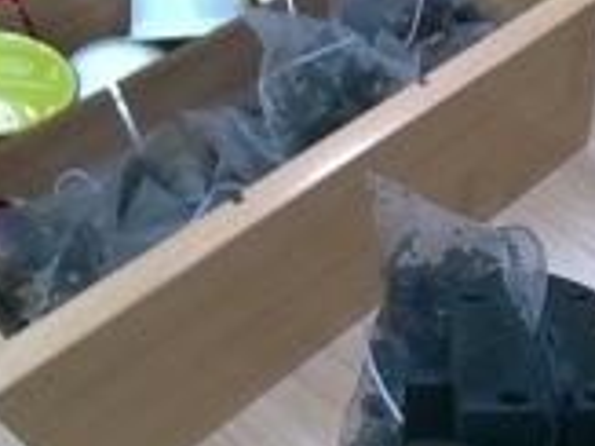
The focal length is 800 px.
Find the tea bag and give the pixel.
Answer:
[447, 272]

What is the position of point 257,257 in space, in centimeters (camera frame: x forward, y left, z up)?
(22.9, 1.0, -1.0)

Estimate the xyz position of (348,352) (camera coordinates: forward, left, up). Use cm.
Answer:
(27.4, -1.8, -4.5)

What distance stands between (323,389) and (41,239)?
0.097 m

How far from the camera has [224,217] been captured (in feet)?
0.729

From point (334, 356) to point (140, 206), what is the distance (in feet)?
0.261

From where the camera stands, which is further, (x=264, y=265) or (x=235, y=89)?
(x=235, y=89)

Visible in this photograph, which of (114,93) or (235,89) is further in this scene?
(235,89)

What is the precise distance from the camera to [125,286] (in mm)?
212

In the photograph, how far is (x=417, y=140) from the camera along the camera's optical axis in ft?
0.807

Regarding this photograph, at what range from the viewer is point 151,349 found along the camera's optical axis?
222 millimetres

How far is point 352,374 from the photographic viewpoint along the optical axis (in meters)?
0.268

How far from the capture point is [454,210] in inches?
11.09

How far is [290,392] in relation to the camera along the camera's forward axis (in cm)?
26.8

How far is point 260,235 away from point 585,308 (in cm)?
13.1

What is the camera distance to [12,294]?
24.0cm

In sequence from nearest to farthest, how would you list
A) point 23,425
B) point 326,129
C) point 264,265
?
1. point 23,425
2. point 264,265
3. point 326,129

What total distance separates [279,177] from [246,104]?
0.244 feet
